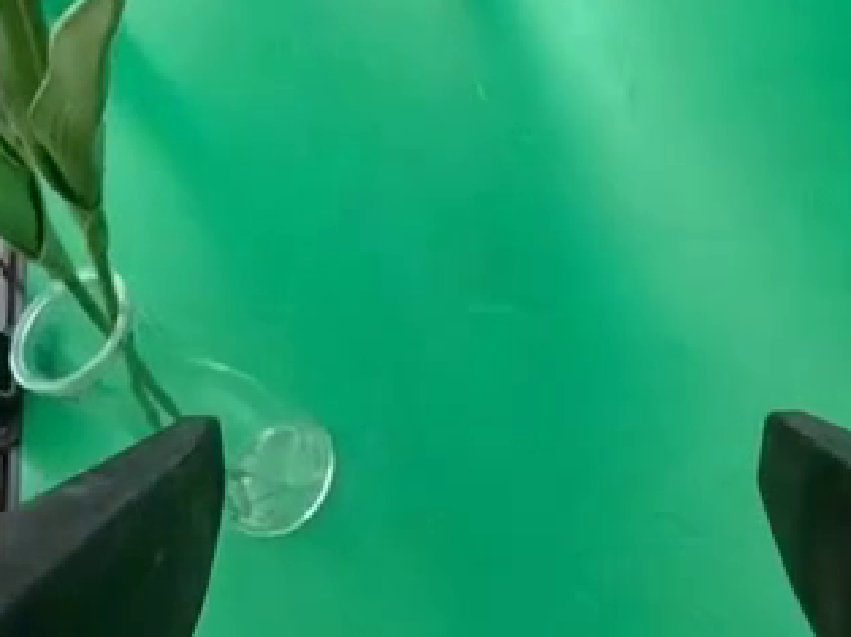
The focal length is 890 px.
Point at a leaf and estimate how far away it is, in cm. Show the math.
Pixel: (66, 115)
Endpoints: (38, 90), (106, 98)
Size in pixels = √((106 − 38)² + (98 − 90)²) = 68 px
True size ≈ 1.6 cm
Distance from the camera = focal length × true size ÷ size in pixels = 890 × 1.6 ÷ 68 = 20.9 cm
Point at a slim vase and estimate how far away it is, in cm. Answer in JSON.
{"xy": [79, 364], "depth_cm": 29.5}
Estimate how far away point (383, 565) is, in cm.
37.4
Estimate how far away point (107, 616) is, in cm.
7.3
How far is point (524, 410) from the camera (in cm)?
38.4
